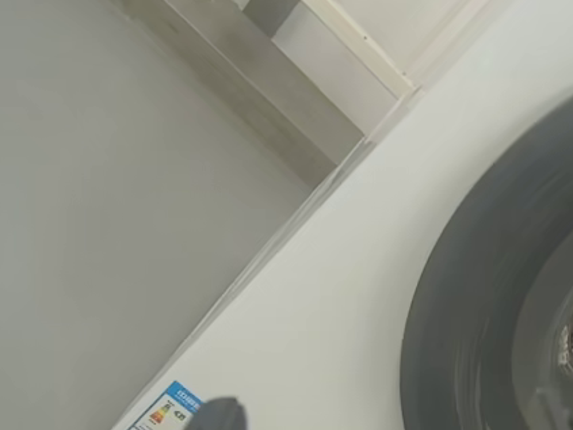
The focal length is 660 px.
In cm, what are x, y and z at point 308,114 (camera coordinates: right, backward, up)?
(4.2, -124.8, 17.2)

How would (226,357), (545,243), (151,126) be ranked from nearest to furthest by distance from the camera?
(545,243), (226,357), (151,126)

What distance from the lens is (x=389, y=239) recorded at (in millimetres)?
455

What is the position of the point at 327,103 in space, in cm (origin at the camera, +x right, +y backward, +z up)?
(7.9, -129.9, 20.0)

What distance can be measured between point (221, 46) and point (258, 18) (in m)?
0.113

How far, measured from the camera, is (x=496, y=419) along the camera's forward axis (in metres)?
0.452

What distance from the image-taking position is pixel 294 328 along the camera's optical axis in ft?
1.639

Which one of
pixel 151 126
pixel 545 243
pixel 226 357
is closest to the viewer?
pixel 545 243

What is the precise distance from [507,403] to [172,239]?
57.1 cm

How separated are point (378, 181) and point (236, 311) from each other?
0.495 ft

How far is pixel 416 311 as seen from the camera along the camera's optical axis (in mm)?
439

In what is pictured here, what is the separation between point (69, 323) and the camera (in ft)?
2.328

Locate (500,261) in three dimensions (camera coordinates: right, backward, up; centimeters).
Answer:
(13.6, -41.3, -2.9)

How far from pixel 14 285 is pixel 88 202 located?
187 millimetres

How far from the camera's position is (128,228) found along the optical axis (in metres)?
0.883

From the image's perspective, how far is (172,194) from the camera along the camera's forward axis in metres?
0.996

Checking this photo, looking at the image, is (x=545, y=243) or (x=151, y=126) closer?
(x=545, y=243)

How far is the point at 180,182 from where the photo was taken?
1.031m

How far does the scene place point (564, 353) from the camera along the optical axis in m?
0.470

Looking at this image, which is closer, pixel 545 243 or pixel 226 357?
pixel 545 243

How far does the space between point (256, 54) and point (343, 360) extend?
0.898 m

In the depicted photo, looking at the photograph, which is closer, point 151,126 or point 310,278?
point 310,278

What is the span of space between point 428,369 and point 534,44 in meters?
0.219
